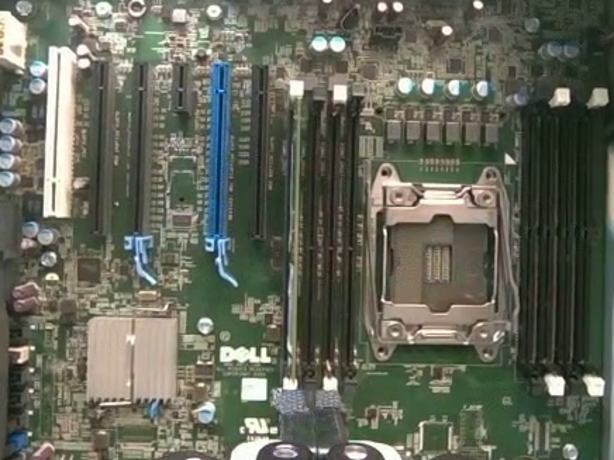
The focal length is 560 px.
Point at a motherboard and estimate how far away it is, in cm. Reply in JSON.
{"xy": [320, 184], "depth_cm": 29.3}
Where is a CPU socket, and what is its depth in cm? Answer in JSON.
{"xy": [433, 234], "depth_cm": 29.3}
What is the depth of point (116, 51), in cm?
29.4
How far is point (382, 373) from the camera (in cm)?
29.4
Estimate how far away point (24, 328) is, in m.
0.28
